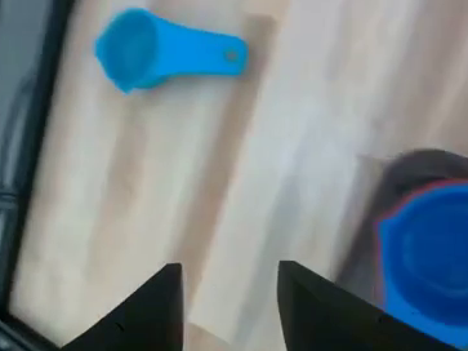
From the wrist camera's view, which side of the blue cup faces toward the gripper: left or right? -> left
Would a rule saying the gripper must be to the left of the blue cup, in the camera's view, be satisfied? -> yes
